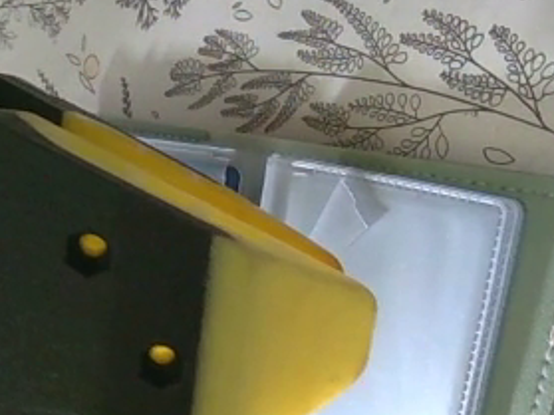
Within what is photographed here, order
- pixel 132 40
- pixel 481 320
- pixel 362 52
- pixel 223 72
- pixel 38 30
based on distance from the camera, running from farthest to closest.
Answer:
pixel 38 30 > pixel 132 40 > pixel 223 72 > pixel 362 52 > pixel 481 320

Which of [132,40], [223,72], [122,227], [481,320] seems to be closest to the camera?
[122,227]

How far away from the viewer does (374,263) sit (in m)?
0.17

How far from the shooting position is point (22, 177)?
93 mm

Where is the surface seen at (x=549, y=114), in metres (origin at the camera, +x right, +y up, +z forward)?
(0.052, 0.017, 0.158)

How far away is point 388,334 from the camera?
17.0 cm

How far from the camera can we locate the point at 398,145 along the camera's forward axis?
0.18 metres

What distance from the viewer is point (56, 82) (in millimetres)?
254

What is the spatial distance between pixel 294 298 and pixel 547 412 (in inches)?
2.78

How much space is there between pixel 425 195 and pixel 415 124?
0.061ft

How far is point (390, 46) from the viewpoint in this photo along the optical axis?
18.0cm

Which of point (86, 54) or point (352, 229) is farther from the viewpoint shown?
point (86, 54)

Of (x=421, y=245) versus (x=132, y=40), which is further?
(x=132, y=40)

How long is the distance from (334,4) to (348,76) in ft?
0.06

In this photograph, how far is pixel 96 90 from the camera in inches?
9.53

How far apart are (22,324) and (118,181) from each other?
0.072ft

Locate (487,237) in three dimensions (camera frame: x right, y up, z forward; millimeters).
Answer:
(41, -6, 157)

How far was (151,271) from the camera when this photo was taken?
9.7cm

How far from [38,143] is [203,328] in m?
0.03

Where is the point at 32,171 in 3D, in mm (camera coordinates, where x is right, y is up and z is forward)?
(-30, 4, 93)

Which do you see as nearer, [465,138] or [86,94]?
[465,138]

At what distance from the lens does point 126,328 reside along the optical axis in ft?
0.32

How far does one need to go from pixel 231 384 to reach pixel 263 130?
0.358 feet
